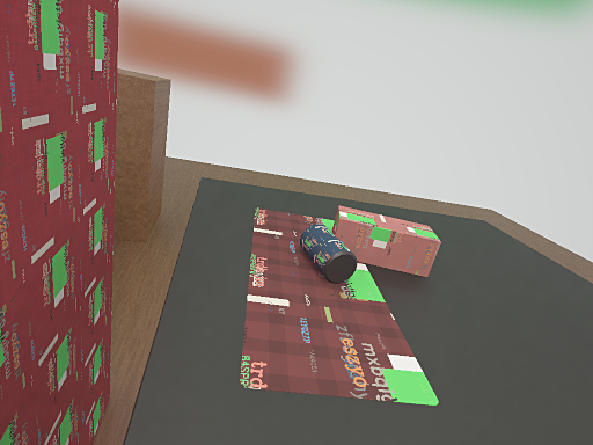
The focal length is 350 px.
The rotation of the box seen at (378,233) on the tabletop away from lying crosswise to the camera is 5°.
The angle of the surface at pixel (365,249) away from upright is 0°.
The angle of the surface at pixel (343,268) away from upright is 0°.
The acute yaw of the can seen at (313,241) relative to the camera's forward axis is 26°.
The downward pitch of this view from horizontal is 21°.
